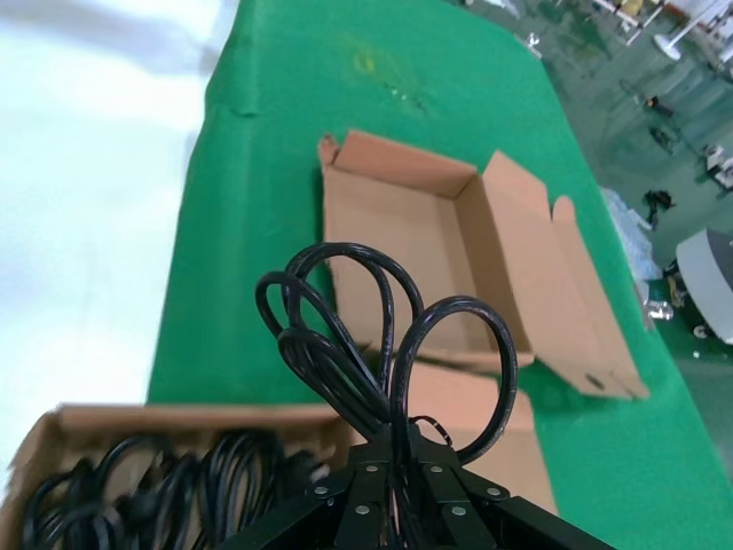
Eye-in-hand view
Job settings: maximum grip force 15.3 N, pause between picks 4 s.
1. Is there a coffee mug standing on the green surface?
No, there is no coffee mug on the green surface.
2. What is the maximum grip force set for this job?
15.3 N
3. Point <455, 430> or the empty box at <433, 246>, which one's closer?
point <455, 430>
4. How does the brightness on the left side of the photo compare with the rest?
The left side is very bright and washed out compared with the rest.
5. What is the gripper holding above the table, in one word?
Cable
